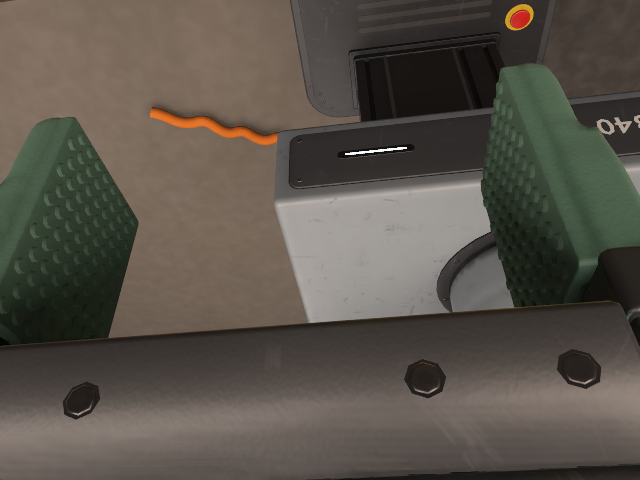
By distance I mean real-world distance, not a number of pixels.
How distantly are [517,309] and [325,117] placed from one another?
53.80 inches

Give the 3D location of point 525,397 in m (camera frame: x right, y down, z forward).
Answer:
(0.023, 0.018, 0.060)

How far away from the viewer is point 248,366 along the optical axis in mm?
66

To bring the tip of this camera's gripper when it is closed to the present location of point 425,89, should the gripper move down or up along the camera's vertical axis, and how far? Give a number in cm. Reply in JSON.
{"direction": "up", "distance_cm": 23.2}

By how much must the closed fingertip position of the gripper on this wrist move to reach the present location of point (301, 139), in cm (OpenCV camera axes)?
(-0.7, -5.5, 26.5)

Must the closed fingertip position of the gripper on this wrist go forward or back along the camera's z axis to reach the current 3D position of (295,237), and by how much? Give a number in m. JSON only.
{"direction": "forward", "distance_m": 0.258}

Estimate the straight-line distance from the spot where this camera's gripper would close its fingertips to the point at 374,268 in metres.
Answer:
0.30

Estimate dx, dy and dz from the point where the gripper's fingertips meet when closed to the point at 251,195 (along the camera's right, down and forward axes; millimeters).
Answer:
(-206, -117, 1492)

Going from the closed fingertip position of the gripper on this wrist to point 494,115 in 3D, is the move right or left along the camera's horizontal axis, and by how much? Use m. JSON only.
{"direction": "right", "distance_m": 0.046}

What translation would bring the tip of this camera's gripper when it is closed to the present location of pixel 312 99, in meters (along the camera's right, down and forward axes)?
(-0.009, -0.260, 0.916)

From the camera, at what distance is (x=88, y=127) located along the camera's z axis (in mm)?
1406

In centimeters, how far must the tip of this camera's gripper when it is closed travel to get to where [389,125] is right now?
27.6

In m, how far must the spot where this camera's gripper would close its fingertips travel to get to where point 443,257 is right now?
0.30

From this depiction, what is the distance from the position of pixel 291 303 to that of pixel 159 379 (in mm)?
2069

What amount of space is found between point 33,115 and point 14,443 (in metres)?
1.53

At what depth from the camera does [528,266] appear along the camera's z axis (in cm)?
10.3

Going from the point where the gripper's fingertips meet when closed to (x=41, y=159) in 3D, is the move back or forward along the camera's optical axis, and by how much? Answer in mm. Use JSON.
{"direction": "back", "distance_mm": 19}

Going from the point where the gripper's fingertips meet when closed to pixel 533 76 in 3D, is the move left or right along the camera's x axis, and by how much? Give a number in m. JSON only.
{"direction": "right", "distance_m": 0.050}

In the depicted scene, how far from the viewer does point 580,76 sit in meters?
1.30

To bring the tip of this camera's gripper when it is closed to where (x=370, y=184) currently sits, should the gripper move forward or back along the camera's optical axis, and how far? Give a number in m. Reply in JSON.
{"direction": "forward", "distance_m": 0.229}
